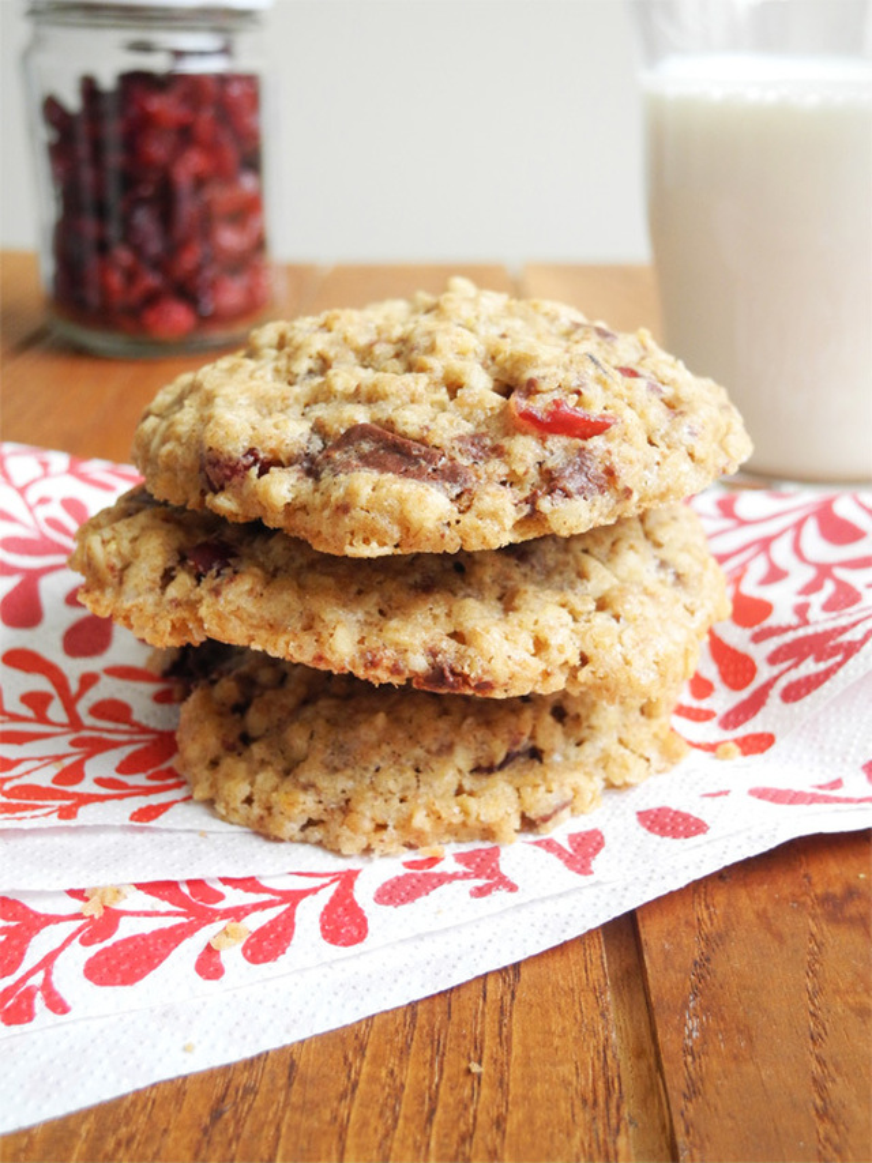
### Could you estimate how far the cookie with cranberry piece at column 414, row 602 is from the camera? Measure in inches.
10.0in

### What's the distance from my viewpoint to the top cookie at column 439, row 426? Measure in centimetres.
25.0cm

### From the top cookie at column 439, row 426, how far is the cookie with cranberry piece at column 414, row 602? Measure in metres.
0.023m

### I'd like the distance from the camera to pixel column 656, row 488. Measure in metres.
0.251m

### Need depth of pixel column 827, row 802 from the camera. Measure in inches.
10.4in

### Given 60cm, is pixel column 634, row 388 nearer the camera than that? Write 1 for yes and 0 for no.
1

